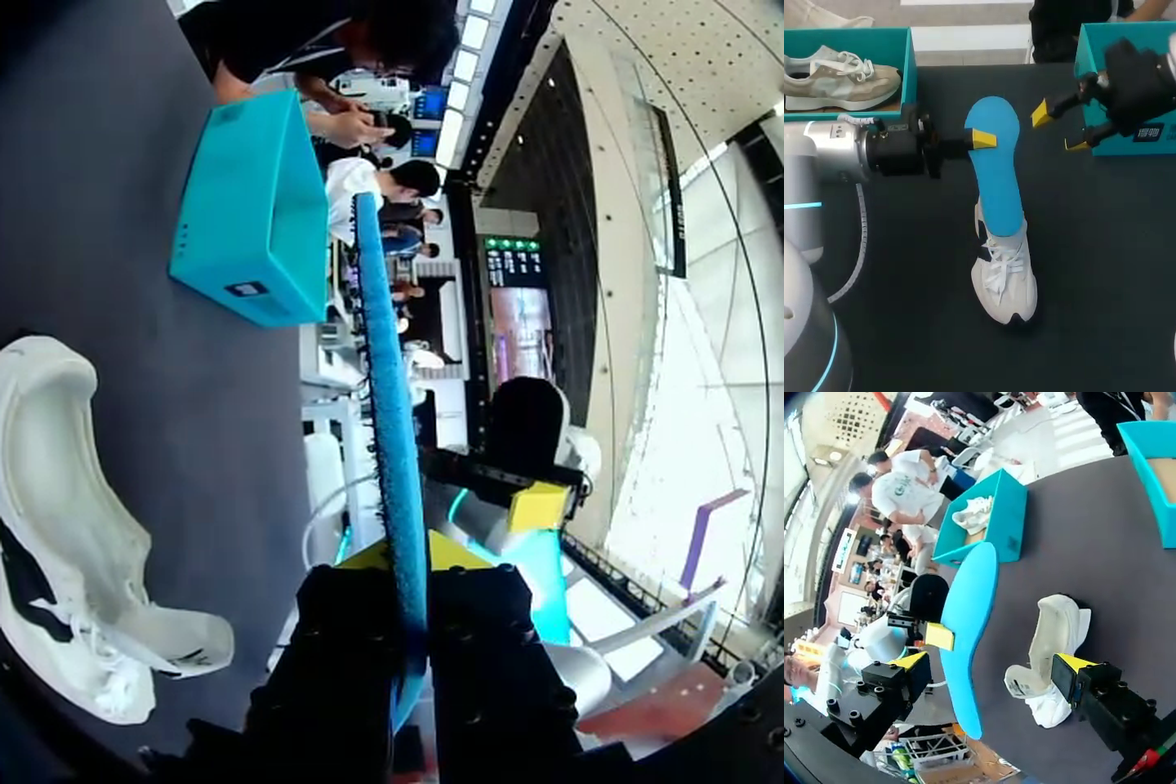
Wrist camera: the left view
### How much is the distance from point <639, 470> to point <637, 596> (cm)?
216

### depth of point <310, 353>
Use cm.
252

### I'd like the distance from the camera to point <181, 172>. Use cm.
33

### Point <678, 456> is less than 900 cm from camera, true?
yes

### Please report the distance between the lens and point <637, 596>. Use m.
3.36

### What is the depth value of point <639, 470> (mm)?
4607

